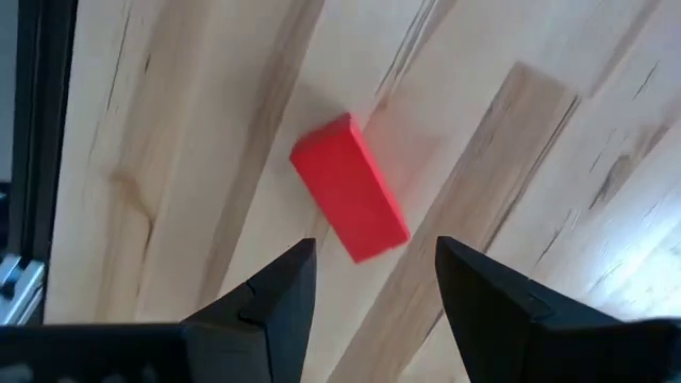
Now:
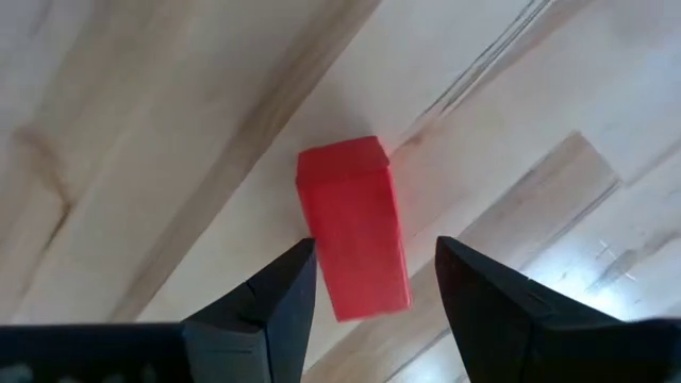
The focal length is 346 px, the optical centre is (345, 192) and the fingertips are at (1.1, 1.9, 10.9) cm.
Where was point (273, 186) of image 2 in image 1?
[284, 174]
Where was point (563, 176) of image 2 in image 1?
[522, 102]
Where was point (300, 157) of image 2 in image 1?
[296, 143]
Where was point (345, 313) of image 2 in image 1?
[359, 256]
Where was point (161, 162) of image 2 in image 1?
[203, 171]
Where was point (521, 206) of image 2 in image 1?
[495, 139]
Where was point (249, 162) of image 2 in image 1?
[262, 157]
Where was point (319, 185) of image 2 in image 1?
[311, 162]
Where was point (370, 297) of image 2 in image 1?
[377, 239]
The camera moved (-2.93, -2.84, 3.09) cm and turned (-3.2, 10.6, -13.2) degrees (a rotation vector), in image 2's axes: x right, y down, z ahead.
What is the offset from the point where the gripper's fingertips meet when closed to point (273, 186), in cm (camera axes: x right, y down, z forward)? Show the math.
In image 1: (284, 174)
Lens distortion: small
Corrected for the turn = (284, 174) rotated by (3.2, -10.6, 13.2) degrees = (223, 131)
Parallax in y = 131 - 186 = -55 px
Pixels from centre = 131 - 192 = -61 px
Depth = (focal length * move down - pixels from centre * move ahead) / parallax = (346 * (-2.84) - (-61) * 3.09) / (-55) = (-982.64 - (-188.49)) / (-55) = -794.15 / (-55) = 14.4 cm
Right of the camera = (x - centre x) * depth / focal length = (273 - 345) * 14.4 / 346 = -3.0 cm
Down from the camera = (y - centre y) * depth / focal length = (186 - 192) * 14.4 / 346 = -0.2 cm
Offset = (right, down, depth) - fingertips = (-3.0, -0.2, 14.4) - (1.1, 1.9, 10.9) = (-4.1, -2.1, 3.5) cm
Between the fingers? no
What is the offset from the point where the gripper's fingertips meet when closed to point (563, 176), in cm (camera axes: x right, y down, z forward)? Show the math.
In image 1: (522, 102)
Lens distortion: small
Corrected for the turn = (522, 102) rotated by (3.2, -10.6, 13.2) degrees = (466, 122)
Parallax in x = 466 - 563 = -97 px
Pixels from centre = 466 - 345 = 121 px
Depth = (focal length * move right - pixels from centre * move ahead) / parallax = (346 * (-2.93) - 121 * 3.09) / (-97) = (-1013.78 - 373.89) / (-97) = -1387.67 / (-97) = 14.3 cm
Right of the camera ≈ 9.2 cm
Down from the camera ≈ -0.7 cm
Offset = (right, down, depth) - fingertips = (9.2, -0.7, 14.3) - (1.1, 1.9, 10.9) = (8.1, -2.6, 3.4) cm
Between the fingers? no
